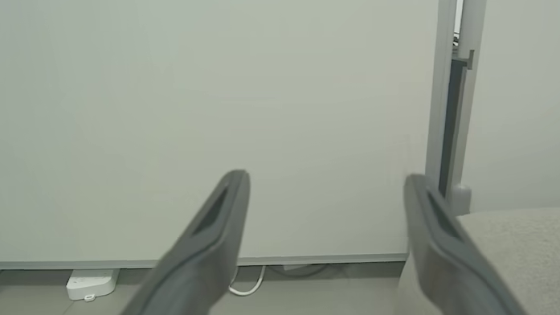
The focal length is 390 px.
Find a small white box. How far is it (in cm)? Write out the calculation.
Location: (91, 284)
Edge pixels: (67, 286), (115, 284)
Size in the image = sqrt((115 - 67)^2 + (286 - 284)^2) = 48 px
True size: about 10.0 cm
Distance = focal length * true size / size in the image = 390 * 10.0 / 48 = 81.2 cm
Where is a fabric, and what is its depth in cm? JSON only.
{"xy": [537, 243], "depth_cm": 40.0}
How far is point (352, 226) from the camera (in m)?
0.810
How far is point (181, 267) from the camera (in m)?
0.075
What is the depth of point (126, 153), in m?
0.739
